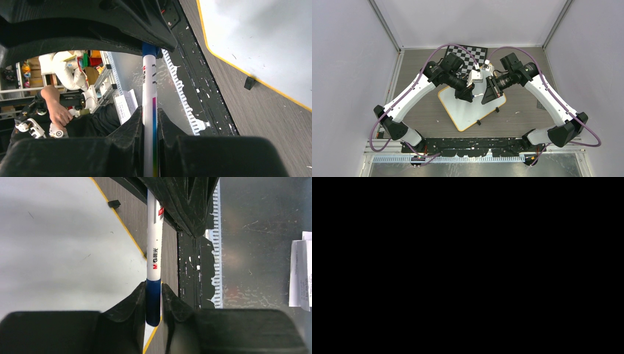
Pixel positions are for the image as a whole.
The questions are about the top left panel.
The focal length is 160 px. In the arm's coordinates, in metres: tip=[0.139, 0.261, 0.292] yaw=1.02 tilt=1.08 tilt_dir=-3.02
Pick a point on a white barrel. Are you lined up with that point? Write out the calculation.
White barrel: pixel (149, 88)
Going straight down, the gripper lands at: (250, 89)
Gap right in the picture: about 0.030 m (measured in the arm's xy plane; from this camera angle, the point appears left of the landing spot)
Gap up in the picture: about 0.024 m
Picture right, in the arm's axes = (cos(yaw), sin(yaw)) = (cos(1.02), sin(1.02)) = (0.523, 0.852)
Picture up, in the arm's axes = (-sin(yaw), cos(yaw)) = (-0.852, 0.523)
Move = gap right * picture right + gap up * picture up = 0.030 * (0.523, 0.852) + 0.024 * (-0.852, 0.523) = (-0.005, 0.038) m
Target = tip + move = (0.139, 0.261) + (-0.005, 0.038) = (0.134, 0.299) m
Distance to move = sqrt((-0.005)^2 + 0.038^2) = 0.038 m
Lined up (within 0.02 m)? 0.038 >= 0.02, so no
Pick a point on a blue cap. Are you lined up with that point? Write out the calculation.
Blue cap: pixel (149, 49)
Going straight down, the gripper lands at: (250, 89)
Gap right in the picture: about 0.014 m (measured in the arm's xy plane; from this camera angle, the point appears left of the landing spot)
Gap up in the picture: about 0.052 m
Picture right, in the arm's axes = (cos(yaw), sin(yaw)) = (cos(1.02), sin(1.02)) = (0.523, 0.852)
Picture up, in the arm's axes = (-sin(yaw), cos(yaw)) = (-0.852, 0.523)
Move = gap right * picture right + gap up * picture up = 0.014 * (0.523, 0.852) + 0.052 * (-0.852, 0.523) = (-0.037, 0.039) m
Target = tip + move = (0.139, 0.261) + (-0.037, 0.039) = (0.102, 0.300) m
Distance to move = sqrt((-0.037)^2 + 0.039^2) = 0.054 m
Lined up (within 0.02 m)? 0.054 >= 0.02, so no
